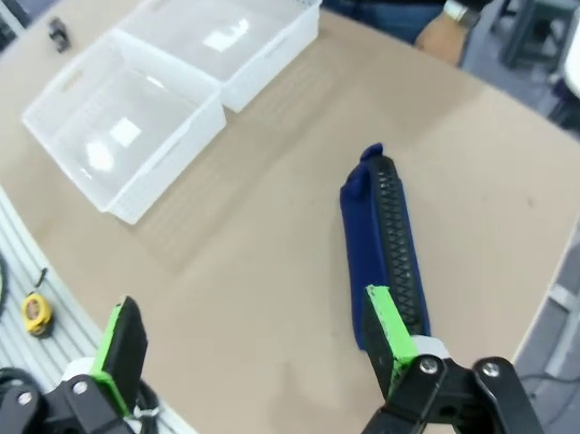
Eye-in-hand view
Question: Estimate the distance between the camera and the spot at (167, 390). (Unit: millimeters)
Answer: 418

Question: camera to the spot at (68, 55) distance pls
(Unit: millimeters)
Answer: 664

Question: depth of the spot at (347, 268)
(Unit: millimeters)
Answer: 449

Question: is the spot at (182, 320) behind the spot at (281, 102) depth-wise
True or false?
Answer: false

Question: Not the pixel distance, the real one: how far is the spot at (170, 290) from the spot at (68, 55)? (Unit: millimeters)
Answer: 555

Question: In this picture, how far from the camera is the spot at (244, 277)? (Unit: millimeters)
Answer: 462

